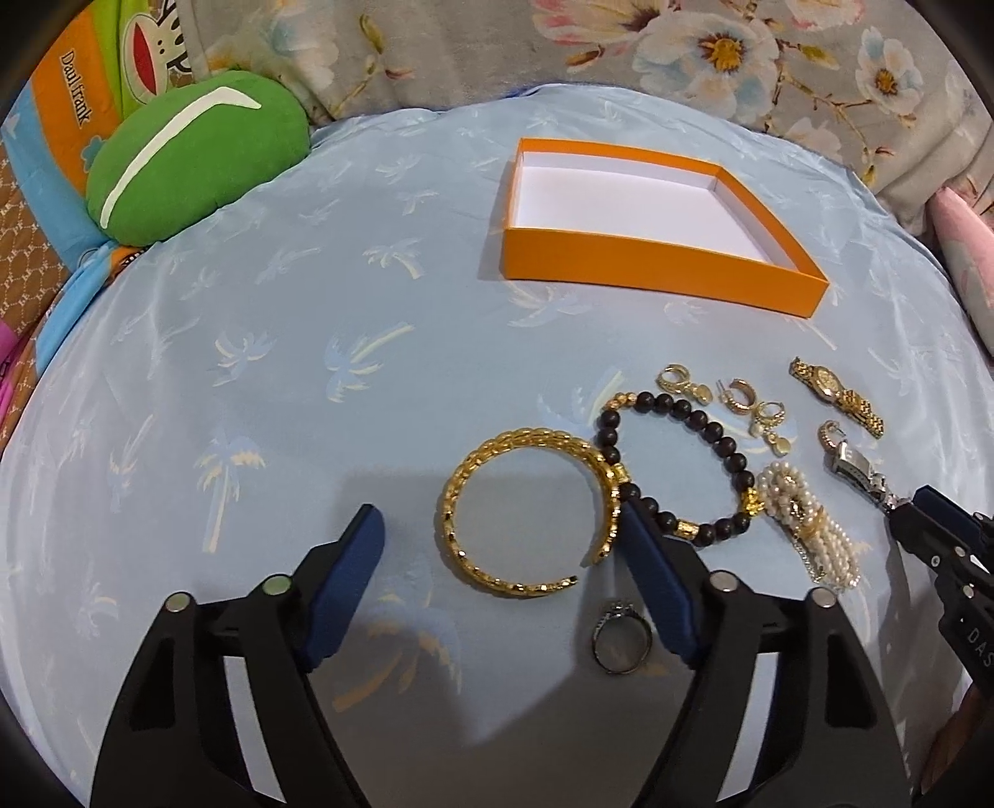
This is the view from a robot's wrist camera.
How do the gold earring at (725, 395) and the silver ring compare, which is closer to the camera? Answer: the silver ring
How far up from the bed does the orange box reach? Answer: 0.032 meters
